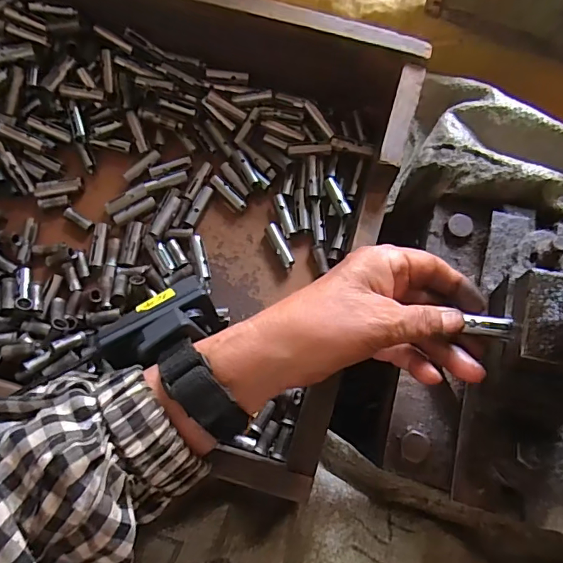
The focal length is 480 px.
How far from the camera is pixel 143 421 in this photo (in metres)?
0.24

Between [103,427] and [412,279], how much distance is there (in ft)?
0.62

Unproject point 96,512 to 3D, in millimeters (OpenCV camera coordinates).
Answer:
(-86, 108, 223)

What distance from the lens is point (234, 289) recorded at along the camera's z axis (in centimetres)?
39.0

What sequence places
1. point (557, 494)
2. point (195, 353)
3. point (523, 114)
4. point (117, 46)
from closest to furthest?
point (195, 353)
point (557, 494)
point (523, 114)
point (117, 46)

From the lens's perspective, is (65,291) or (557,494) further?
(65,291)

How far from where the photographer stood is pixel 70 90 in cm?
40.6

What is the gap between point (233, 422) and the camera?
265 millimetres

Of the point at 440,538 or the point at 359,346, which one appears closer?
the point at 359,346

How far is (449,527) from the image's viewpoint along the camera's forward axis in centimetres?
33.3

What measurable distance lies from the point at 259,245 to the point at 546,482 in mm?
262

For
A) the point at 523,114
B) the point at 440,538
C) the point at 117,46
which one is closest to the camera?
the point at 440,538

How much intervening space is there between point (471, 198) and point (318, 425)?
0.21 metres

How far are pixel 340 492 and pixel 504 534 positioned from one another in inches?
4.83

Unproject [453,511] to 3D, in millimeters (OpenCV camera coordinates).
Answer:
(124, 166, 346)

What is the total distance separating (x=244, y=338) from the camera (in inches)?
9.98

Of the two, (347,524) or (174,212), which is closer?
(347,524)

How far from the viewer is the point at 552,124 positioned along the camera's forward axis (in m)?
0.37

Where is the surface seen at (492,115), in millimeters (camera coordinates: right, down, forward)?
(168, -132, 380)

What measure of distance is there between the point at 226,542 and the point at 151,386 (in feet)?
0.52

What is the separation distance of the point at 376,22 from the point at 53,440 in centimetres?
50.1

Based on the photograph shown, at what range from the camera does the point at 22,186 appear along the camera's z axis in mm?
399

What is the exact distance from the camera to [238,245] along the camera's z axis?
40.1cm
